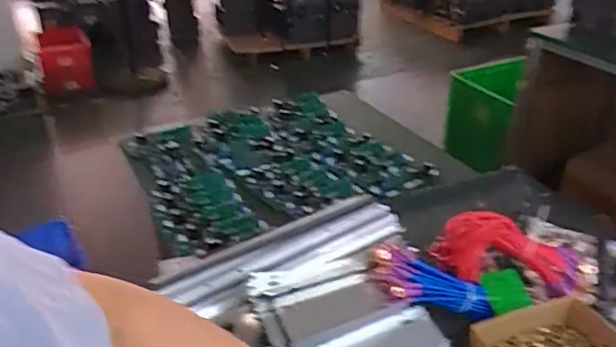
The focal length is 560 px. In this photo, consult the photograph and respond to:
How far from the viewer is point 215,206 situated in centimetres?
114.5

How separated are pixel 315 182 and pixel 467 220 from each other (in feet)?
1.447

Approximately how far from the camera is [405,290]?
75.4 cm

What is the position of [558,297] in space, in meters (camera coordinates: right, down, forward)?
(0.347, 0.172, 0.780)

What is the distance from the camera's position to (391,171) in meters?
1.284

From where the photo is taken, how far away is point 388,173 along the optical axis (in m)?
1.278

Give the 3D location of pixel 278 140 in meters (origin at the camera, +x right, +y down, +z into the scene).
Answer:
(-0.073, -0.083, 1.406)

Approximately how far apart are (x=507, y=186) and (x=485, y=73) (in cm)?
173.0

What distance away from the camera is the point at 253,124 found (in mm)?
1425

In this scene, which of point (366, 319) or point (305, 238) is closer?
point (366, 319)

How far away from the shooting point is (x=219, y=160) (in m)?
1.323

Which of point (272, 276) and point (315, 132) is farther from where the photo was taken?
point (315, 132)

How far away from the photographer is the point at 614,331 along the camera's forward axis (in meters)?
0.761

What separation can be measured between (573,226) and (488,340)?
0.313 meters

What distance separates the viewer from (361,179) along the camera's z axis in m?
1.247

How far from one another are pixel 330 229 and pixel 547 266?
1.076ft

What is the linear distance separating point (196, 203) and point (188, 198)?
2.7cm

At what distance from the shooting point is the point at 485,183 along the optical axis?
1.126 metres

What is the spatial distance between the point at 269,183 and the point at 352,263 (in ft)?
1.580

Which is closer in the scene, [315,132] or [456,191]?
[456,191]

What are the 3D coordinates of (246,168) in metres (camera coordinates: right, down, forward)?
(-0.139, -0.012, 1.282)

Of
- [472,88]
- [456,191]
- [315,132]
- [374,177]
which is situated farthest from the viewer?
[472,88]

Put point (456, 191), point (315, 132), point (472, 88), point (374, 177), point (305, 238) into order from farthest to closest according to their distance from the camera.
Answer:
point (472, 88) > point (315, 132) > point (374, 177) > point (456, 191) > point (305, 238)
